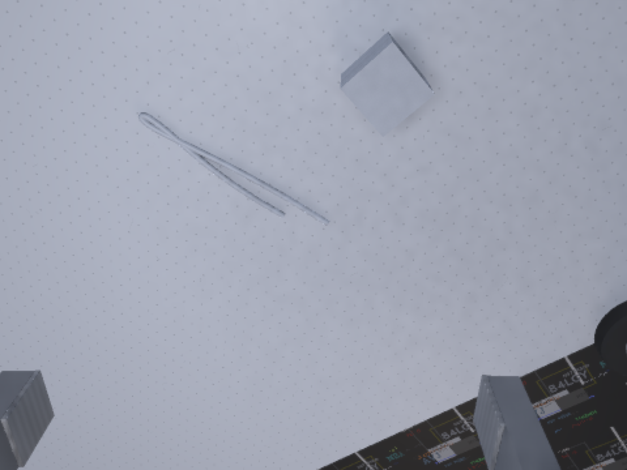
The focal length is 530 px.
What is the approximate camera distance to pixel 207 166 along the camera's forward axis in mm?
458

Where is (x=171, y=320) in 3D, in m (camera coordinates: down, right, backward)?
(0.087, -0.144, -0.548)

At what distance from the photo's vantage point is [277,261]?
507 mm

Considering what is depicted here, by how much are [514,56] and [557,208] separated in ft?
0.464

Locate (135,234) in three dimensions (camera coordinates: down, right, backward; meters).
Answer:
(-0.001, -0.165, -0.501)

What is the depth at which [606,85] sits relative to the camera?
411 mm

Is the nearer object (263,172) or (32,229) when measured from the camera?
(263,172)

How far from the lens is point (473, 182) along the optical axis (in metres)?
0.456

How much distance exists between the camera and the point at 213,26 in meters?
0.408

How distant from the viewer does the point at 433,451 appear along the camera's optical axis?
1.552m

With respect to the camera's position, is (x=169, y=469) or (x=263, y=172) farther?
(x=169, y=469)

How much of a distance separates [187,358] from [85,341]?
0.350 feet

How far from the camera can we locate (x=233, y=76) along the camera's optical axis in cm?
42.5

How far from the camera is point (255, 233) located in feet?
1.618

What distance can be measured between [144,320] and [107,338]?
0.162ft

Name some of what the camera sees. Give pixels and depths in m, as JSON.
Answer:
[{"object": "cube", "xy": [385, 85], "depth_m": 0.375}]

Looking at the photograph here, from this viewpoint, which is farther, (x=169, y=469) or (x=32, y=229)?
(x=169, y=469)

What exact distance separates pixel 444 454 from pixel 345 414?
3.653 ft
